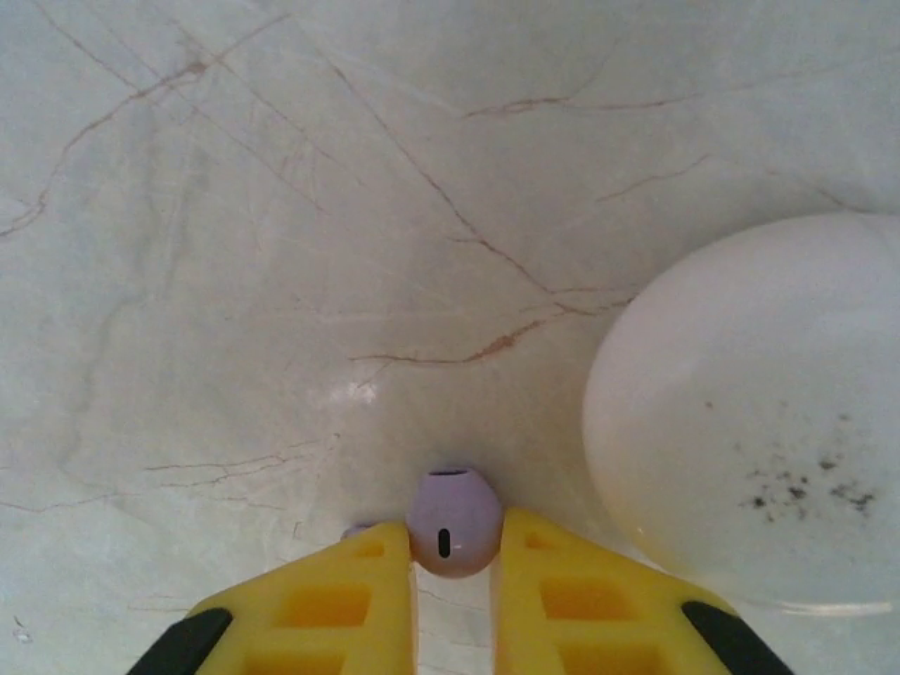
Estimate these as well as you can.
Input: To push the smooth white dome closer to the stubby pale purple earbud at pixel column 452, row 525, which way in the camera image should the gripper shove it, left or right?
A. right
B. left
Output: B
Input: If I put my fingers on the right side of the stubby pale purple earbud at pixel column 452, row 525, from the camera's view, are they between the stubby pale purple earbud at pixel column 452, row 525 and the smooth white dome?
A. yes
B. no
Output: A
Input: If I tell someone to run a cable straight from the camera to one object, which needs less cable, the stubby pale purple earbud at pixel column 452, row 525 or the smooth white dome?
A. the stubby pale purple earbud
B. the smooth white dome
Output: B
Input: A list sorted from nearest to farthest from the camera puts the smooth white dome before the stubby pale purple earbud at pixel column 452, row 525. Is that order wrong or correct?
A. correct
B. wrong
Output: A
